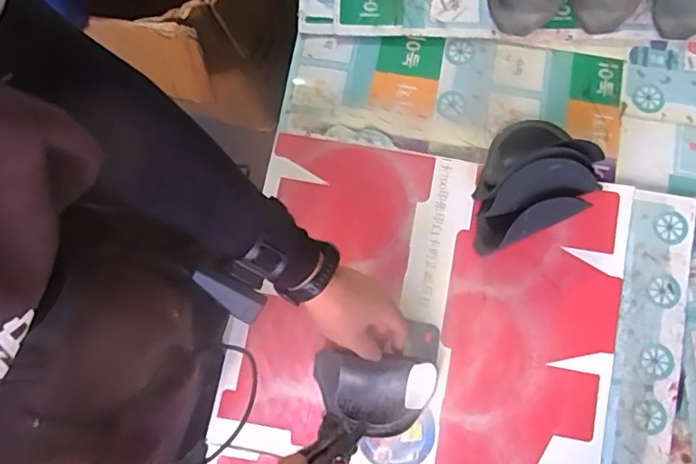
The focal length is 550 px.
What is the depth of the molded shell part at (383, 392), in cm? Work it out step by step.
Edges: (314, 376), (437, 376)
True span ≈ 14.5 cm
Span in pixels = 437 - 314 = 123 px
Distance = focal length * true span / span in pixels = 550 * 14.5 / 123 = 64.8 cm
